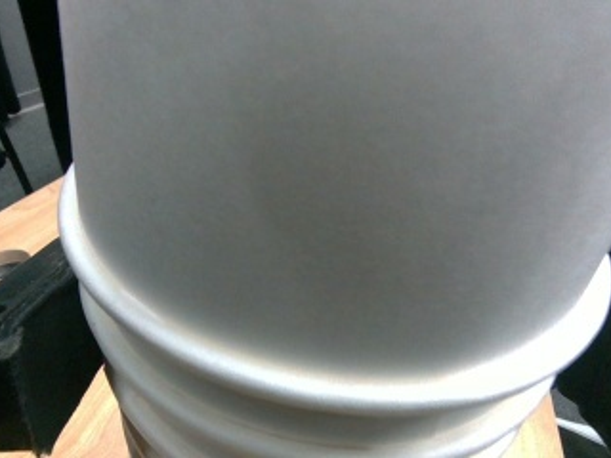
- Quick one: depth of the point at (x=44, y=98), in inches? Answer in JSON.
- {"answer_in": 50.5}
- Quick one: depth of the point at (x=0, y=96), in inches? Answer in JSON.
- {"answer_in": 75.9}
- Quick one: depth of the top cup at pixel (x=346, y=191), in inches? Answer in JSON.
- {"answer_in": 1.6}
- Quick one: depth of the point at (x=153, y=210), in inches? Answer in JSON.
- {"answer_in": 1.8}
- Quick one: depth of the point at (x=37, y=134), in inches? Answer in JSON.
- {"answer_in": 76.3}
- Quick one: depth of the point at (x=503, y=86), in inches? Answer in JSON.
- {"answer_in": 1.5}
